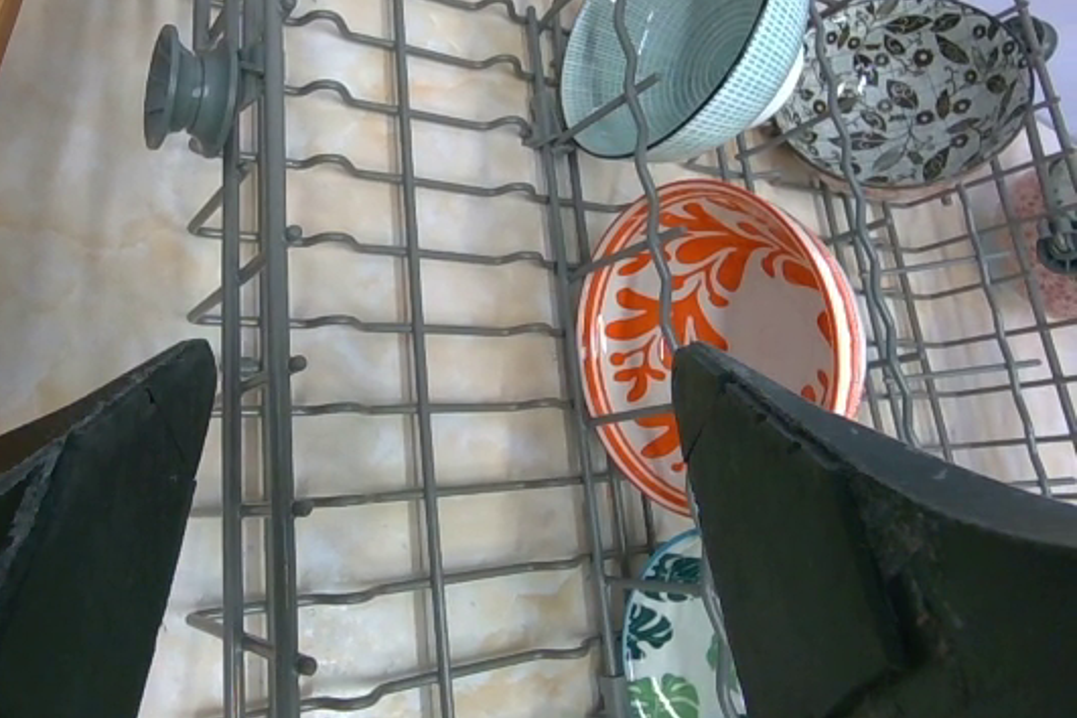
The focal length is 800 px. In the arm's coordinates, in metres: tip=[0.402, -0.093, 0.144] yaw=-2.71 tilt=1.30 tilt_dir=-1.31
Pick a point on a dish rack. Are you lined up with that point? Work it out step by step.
Dish rack: at (936, 370)
Where the gripper would land if lowered vertically: (249, 448)
Gap right in the picture ≈ 0.399 m
Gap up in the picture ≈ 0.074 m
Picture right, in the arm's axes = (cos(yaw), sin(yaw)) = (cos(-2.71), sin(-2.71)) = (-0.908, -0.418)
Picture up, in the arm's axes = (-sin(yaw), cos(yaw)) = (0.418, -0.908)
Move = gap right × picture right + gap up × picture up = 0.399 × (-0.908, -0.418) + 0.074 × (0.418, -0.908) = (-0.331, -0.234) m
Target = tip + move = (0.402, -0.093) + (-0.331, -0.234) = (0.071, -0.327) m
Length of the move = √((-0.331)² + (-0.234)²) = 0.405 m
Lined up (within 0.02 m)? 0.405 ≥ 0.02, so no
